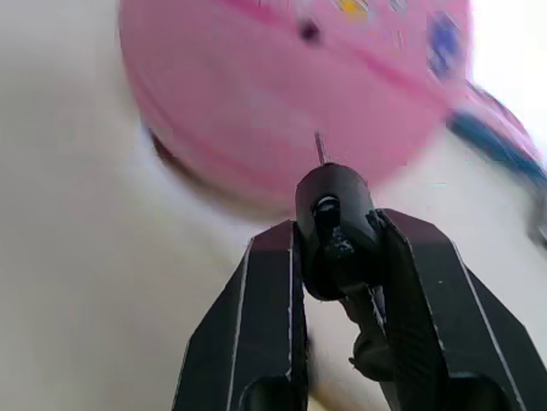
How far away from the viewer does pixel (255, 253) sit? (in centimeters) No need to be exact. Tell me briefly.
Measured from the camera, pixel (255, 253) is 8 cm away.

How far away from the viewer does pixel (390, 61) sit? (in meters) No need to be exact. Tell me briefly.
The camera is separated from pixel (390, 61) by 0.19 m.

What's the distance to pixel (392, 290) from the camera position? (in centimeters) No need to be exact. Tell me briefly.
From the viewpoint of this photo, pixel (392, 290) is 8 cm away.

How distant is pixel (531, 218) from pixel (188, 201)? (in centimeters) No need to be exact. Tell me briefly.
The distance of pixel (188, 201) from pixel (531, 218) is about 44 cm.

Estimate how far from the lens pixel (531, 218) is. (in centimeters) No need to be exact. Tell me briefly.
Seen from the camera, pixel (531, 218) lies at a depth of 54 cm.

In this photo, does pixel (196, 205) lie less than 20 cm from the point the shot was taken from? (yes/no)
No

